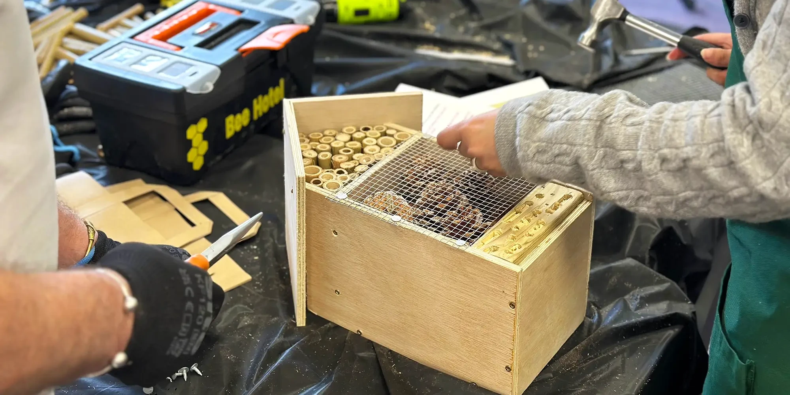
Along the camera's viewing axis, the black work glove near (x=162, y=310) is 86.2 cm out.
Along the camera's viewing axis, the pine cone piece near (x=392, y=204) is 106.0 cm out.
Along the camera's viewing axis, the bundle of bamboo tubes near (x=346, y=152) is 117.4 cm out.
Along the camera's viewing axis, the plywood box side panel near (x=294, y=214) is 111.5 cm out.
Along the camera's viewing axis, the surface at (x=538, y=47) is 172.9 cm out.
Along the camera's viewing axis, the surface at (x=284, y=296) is 121.2 cm out.
